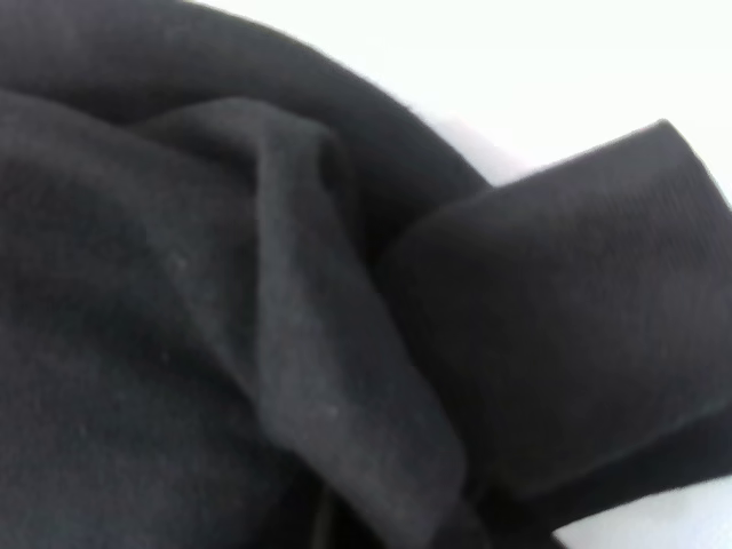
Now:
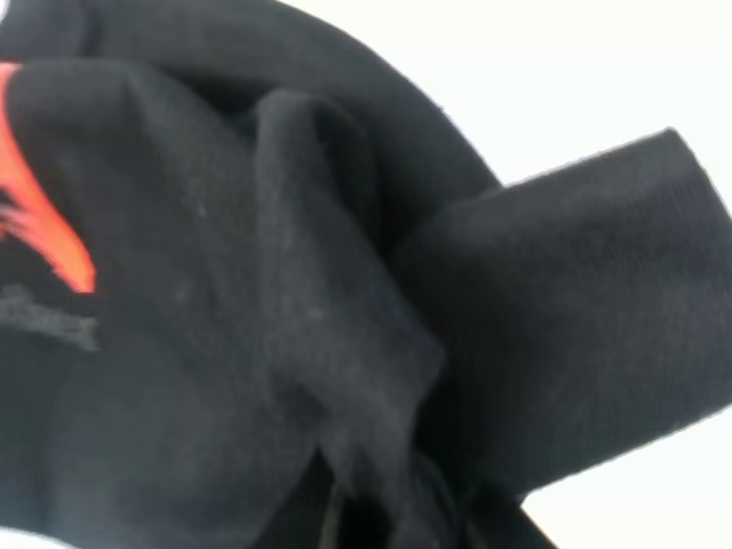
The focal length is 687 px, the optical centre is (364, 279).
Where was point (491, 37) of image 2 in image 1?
out of view
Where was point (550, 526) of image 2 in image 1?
out of view
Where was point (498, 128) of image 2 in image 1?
out of view
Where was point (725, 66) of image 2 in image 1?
out of view
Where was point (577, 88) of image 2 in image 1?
out of view
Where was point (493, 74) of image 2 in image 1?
out of view
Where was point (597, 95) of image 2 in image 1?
out of view
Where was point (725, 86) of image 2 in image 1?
out of view
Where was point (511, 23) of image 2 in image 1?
out of view
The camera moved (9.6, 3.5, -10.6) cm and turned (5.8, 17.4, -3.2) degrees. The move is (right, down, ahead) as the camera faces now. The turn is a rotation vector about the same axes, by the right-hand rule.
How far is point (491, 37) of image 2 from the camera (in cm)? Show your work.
In image 1: out of view, so can't triangulate
Estimated depth ≈ 23.0 cm
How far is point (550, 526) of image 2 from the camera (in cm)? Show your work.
In image 1: out of view, so can't triangulate
Estimated depth ≈ 27.7 cm
